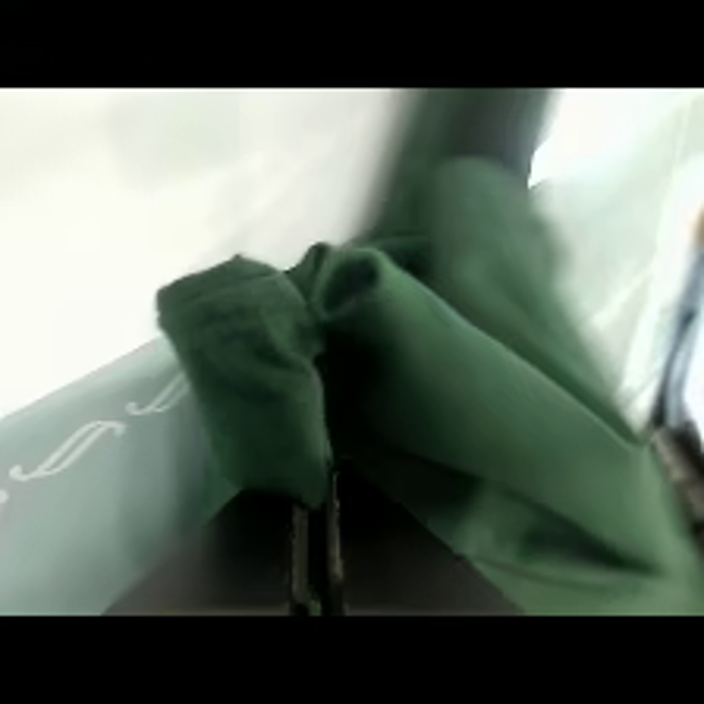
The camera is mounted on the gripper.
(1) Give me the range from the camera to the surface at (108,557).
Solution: Estimated at 246 millimetres.
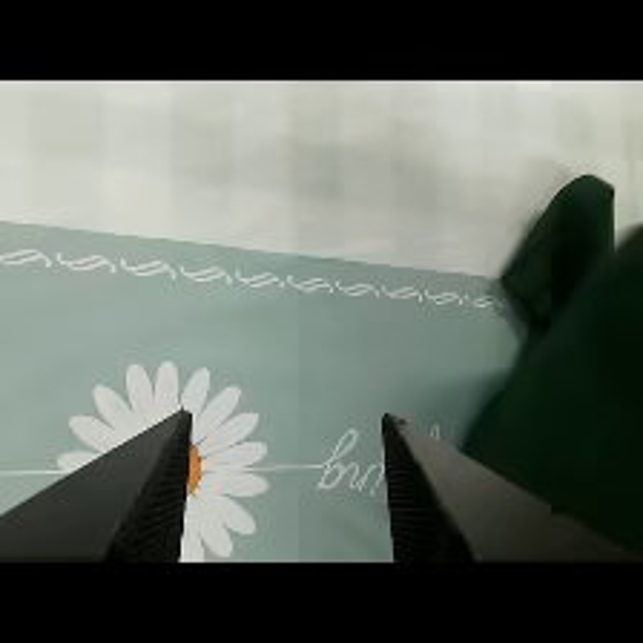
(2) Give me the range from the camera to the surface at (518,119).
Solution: Estimated at 540 millimetres.
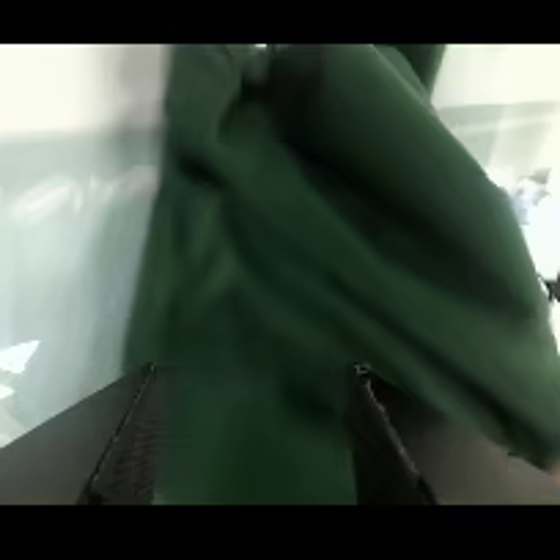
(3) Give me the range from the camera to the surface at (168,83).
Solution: Estimated at 226 millimetres.
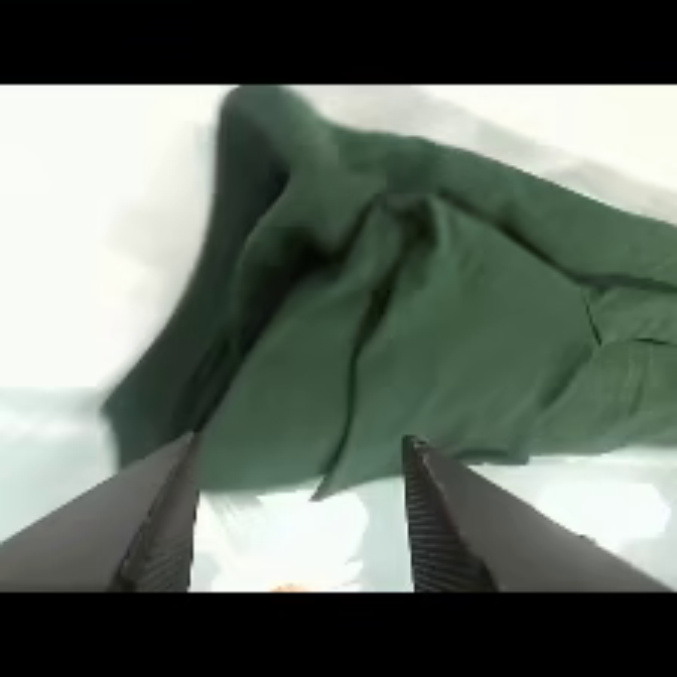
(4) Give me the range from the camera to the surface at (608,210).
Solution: Estimated at 414 millimetres.
